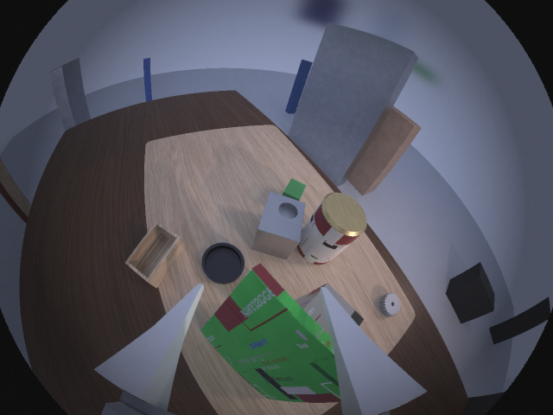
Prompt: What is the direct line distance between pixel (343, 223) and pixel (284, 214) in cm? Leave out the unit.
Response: 9.2

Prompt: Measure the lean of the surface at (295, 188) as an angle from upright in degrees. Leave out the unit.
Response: 90

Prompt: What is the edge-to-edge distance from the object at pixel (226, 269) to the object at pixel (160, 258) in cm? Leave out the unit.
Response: 3.7

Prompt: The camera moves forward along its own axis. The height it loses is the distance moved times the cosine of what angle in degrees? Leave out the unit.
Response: 40

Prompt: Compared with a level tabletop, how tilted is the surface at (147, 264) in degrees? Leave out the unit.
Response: 0

